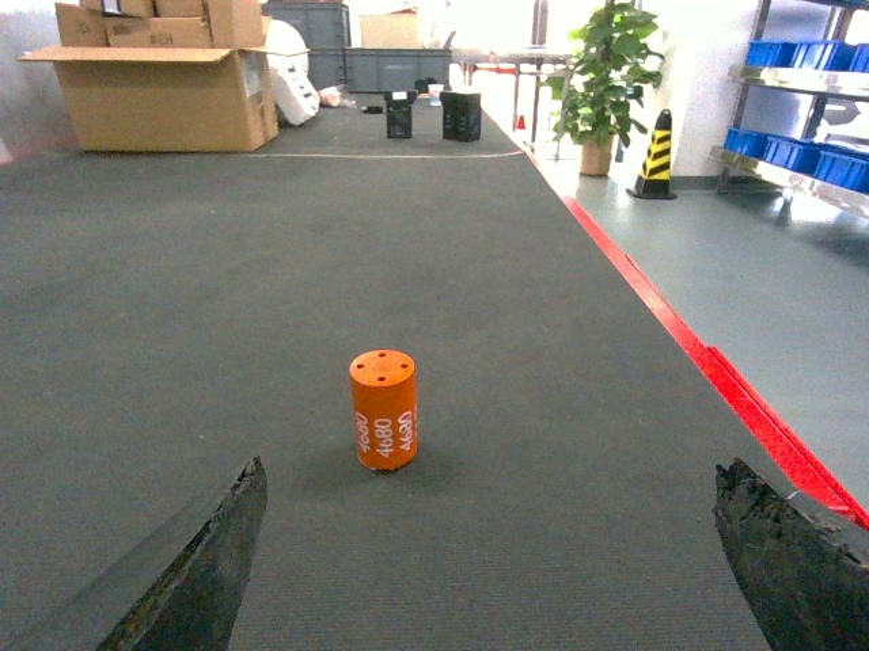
**Question:** How much does the orange cap located at (x=383, y=408) measure along its longest side?
(a) 63 millimetres
(b) 88 millimetres
(c) 123 millimetres
**Answer:** b

**Question:** Give me the width of the orange cap located at (x=383, y=408), please.
(a) 44 millimetres
(b) 133 millimetres
(c) 76 millimetres
(d) 25 millimetres
**Answer:** a

